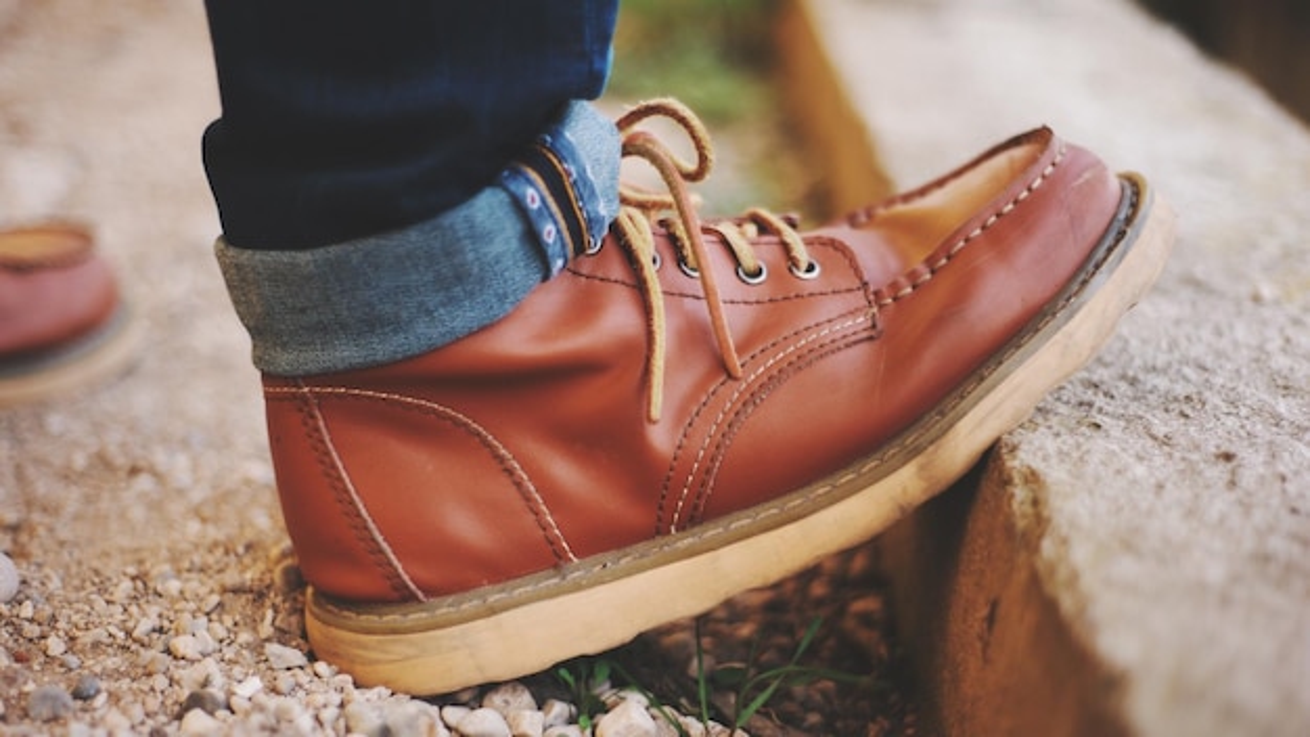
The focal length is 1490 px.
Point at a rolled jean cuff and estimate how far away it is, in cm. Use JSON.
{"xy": [430, 262], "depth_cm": 43.2}
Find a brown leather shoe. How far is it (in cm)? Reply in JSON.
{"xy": [693, 411], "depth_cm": 47.6}
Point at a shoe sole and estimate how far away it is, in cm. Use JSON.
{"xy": [752, 532], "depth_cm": 48.4}
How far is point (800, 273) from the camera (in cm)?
49.8
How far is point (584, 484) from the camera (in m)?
0.47
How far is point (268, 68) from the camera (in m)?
0.41
